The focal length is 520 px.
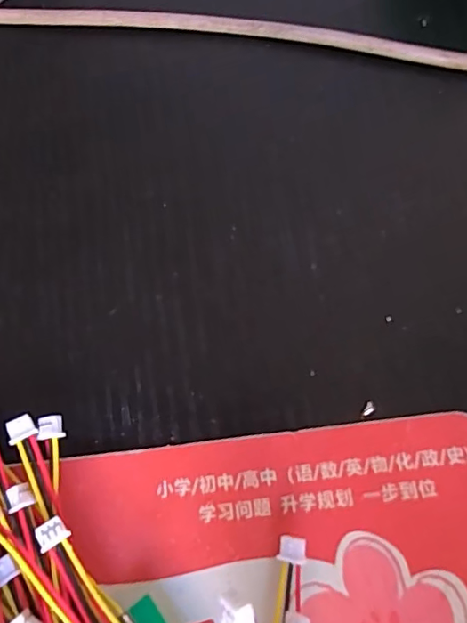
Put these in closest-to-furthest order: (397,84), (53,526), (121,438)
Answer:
(53,526) < (121,438) < (397,84)

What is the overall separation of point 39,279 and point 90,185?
0.090ft

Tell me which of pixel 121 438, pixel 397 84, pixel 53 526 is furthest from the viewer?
pixel 397 84

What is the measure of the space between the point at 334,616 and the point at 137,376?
0.208 feet

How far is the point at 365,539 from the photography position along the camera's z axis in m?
0.109

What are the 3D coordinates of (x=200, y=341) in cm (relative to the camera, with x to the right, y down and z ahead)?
(-0.8, 0.7, 12.2)

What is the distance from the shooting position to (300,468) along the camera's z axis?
0.372ft

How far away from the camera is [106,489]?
0.112 meters

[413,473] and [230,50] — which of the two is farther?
[230,50]

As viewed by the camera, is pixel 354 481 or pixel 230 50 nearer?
pixel 354 481

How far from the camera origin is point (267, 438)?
0.379 feet

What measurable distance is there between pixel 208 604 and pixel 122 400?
4.5 centimetres

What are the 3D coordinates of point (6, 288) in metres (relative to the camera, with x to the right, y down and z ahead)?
(-0.056, -0.006, 0.126)

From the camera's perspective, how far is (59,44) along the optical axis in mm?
148

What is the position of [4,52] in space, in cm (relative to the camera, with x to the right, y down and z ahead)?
(-6.7, -7.6, 14.7)

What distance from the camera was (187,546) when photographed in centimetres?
11.0

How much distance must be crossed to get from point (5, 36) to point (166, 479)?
0.133 metres

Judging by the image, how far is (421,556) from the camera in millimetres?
107

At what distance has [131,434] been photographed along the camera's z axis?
117 mm

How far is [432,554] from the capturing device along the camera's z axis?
0.107 meters

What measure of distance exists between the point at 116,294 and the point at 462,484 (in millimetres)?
87

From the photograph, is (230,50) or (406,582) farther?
(230,50)

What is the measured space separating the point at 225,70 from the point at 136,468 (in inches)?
4.39
